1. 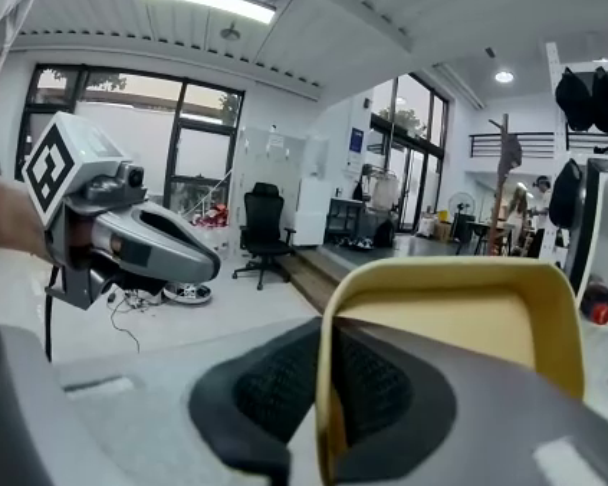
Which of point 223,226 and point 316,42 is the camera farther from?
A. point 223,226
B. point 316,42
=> A.
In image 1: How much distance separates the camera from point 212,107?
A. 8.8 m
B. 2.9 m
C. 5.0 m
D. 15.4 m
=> B.
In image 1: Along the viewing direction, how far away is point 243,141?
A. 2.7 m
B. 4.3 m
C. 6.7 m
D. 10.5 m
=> A.
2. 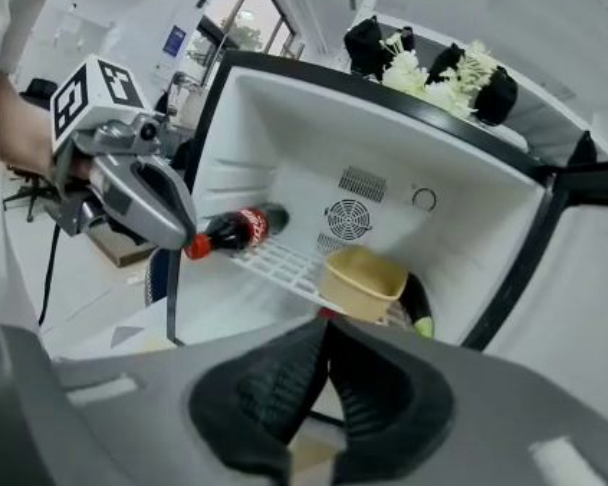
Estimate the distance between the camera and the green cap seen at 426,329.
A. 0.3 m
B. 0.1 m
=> A.
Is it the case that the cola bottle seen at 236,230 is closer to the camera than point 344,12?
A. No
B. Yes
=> B.
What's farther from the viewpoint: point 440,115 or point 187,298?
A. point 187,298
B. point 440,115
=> A.
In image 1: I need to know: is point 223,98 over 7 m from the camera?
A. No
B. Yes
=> A.
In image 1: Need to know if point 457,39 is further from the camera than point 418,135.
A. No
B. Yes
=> A.
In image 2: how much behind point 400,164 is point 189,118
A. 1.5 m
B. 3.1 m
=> B.
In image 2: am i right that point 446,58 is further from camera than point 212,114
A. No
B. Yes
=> B.
